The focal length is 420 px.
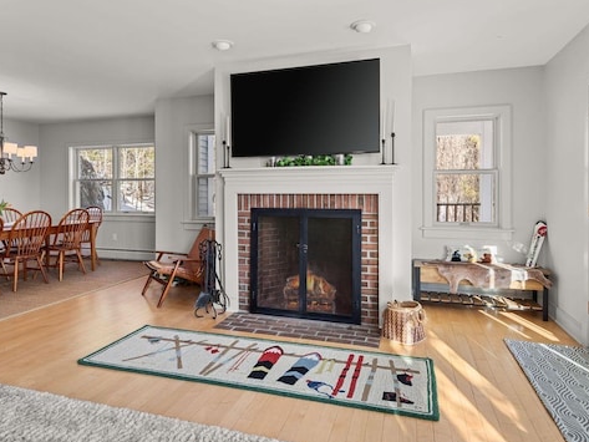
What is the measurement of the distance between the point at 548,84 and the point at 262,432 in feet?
13.6

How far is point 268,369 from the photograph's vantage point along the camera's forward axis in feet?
9.02

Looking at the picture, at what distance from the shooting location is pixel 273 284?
13.3 feet

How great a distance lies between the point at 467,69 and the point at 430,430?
12.1ft

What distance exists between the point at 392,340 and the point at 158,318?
214 cm

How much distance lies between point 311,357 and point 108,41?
3187 mm

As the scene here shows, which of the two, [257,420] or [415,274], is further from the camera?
[415,274]

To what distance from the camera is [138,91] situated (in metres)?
5.48

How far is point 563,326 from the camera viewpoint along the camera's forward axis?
3.75m

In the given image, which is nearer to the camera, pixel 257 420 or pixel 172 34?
pixel 257 420

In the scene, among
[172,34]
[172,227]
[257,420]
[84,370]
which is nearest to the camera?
[257,420]

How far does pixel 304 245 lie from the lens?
3.87 m

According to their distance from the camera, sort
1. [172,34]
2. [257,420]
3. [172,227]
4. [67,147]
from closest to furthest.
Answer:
[257,420]
[172,34]
[172,227]
[67,147]

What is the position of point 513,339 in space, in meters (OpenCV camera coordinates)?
(1.77, 0.96, 3.43)

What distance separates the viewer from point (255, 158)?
4.13m

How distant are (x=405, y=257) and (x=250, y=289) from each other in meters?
1.49

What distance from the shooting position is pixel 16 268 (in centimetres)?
495

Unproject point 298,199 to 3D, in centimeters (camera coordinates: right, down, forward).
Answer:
(3, -19, 391)

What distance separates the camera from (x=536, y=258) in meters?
4.25

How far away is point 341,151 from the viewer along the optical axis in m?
3.79

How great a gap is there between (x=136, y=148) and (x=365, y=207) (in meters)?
5.01

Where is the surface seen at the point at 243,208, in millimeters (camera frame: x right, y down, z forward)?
(-499, -119, 4108)

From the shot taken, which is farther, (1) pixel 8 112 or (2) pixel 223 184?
(1) pixel 8 112
